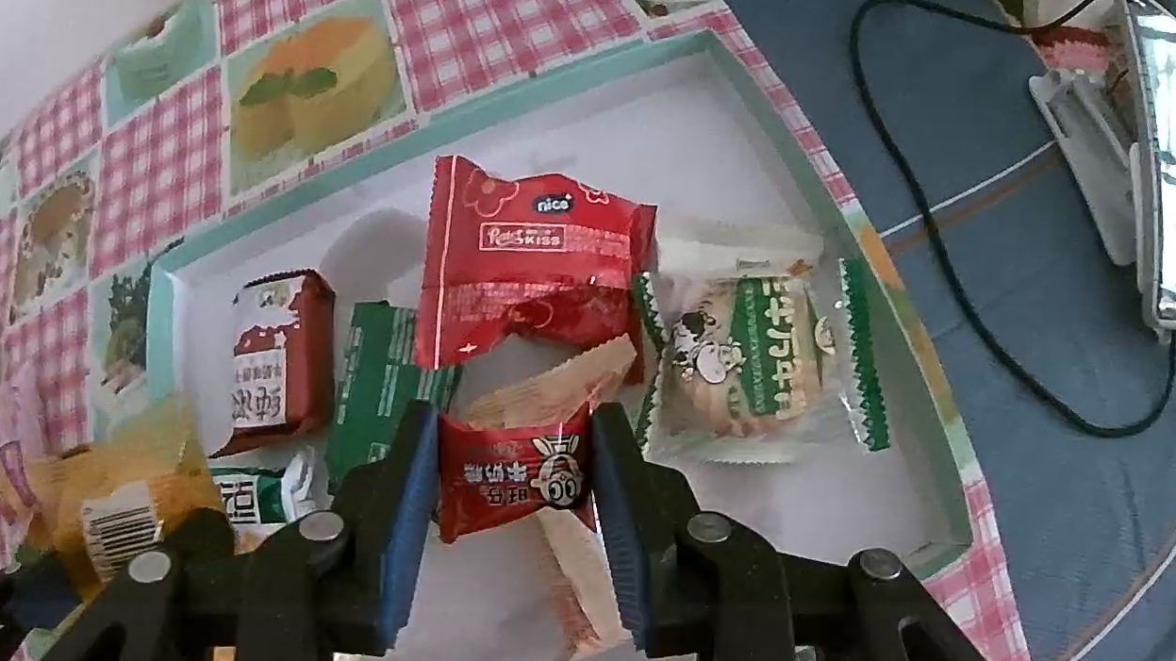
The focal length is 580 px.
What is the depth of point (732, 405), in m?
0.155
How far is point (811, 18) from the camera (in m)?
0.253
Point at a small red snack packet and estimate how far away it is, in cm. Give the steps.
Pixel: (541, 253)
Endpoints: (425, 260), (629, 284)
Size in the image = √((629 − 425)² + (284 − 260)²) = 205 px
True size ≈ 6.8 cm
Depth = focal length × true size / size in the image = 580 × 6.8 / 205 = 19.2 cm
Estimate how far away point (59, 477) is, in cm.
12.3
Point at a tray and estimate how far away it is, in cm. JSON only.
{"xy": [667, 121], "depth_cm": 24.3}
